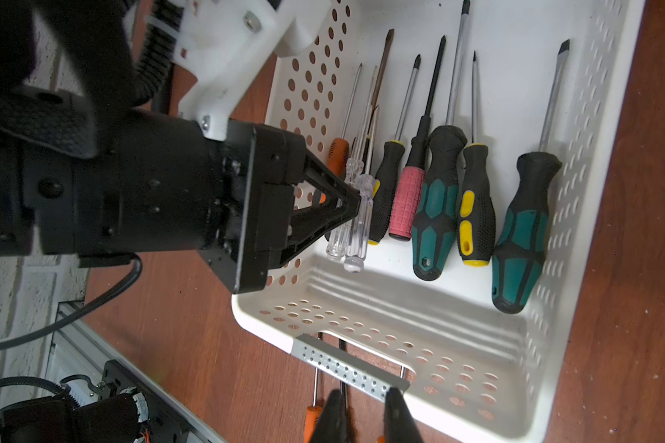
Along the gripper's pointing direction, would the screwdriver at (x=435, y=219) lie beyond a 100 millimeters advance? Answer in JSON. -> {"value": true}
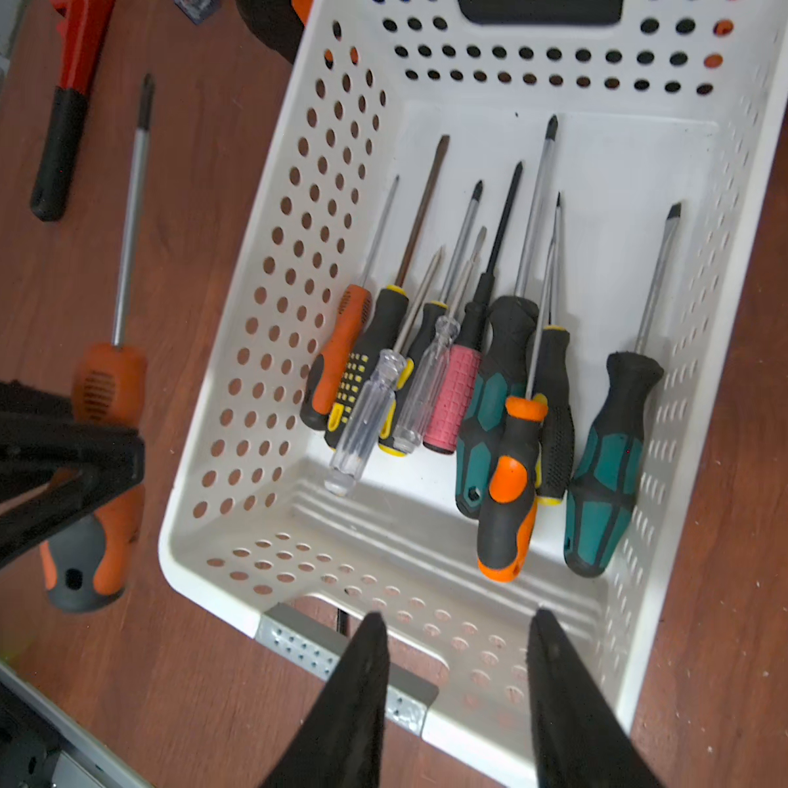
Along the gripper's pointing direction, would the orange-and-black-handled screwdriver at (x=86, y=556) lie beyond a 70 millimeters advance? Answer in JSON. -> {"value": false}
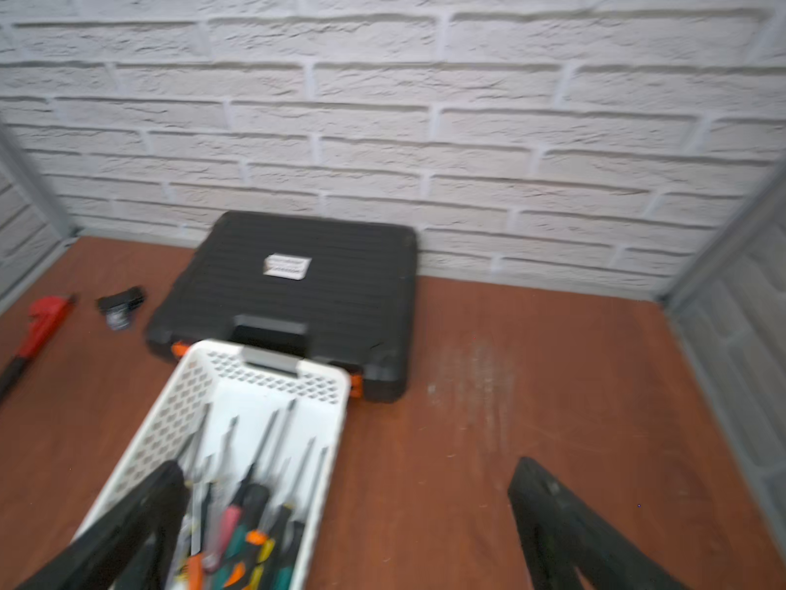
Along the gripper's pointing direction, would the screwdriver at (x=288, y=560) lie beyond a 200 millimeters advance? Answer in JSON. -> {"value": false}
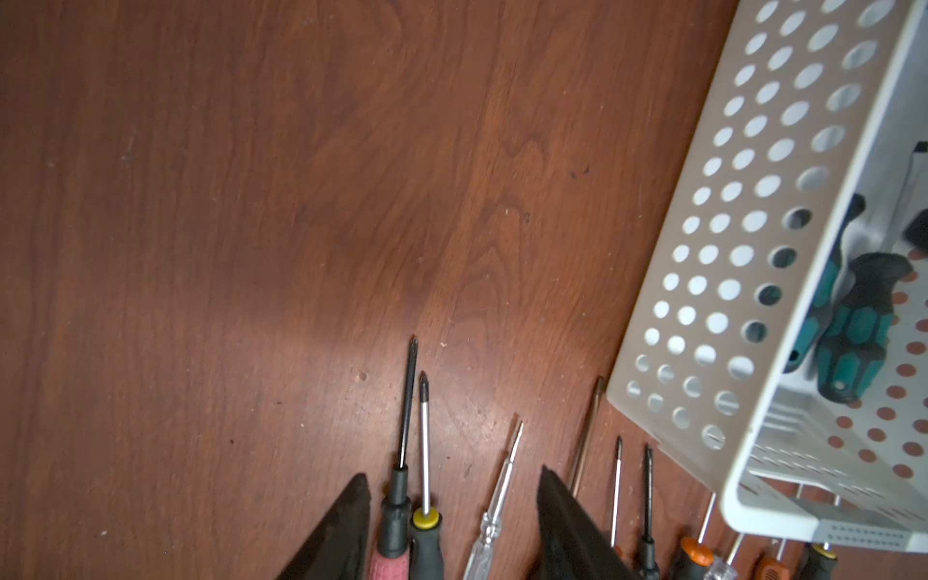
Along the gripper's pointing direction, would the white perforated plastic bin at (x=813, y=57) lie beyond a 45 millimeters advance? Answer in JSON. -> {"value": true}
